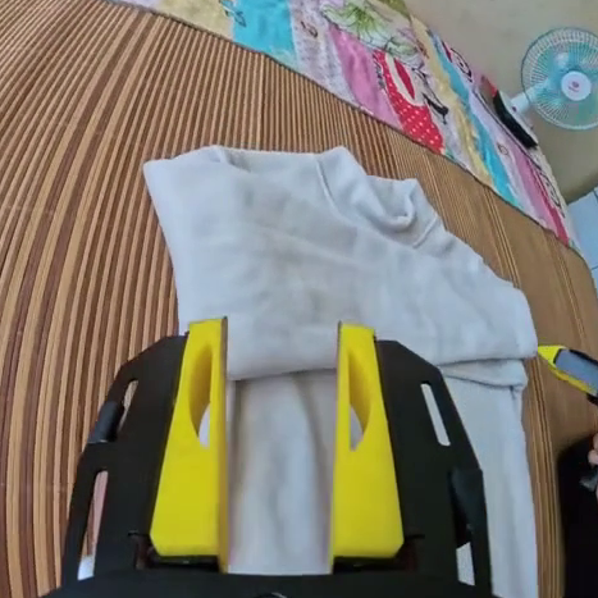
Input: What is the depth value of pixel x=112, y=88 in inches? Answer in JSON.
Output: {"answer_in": 11.5}
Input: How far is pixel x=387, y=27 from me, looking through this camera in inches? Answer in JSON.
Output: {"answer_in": 29.1}
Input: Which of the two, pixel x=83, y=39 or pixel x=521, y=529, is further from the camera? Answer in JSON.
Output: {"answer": "pixel x=521, y=529"}
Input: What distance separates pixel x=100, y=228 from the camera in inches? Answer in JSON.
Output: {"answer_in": 9.5}
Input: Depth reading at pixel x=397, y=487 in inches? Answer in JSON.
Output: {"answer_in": 2.7}
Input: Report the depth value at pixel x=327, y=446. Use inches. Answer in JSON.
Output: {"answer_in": 10.5}
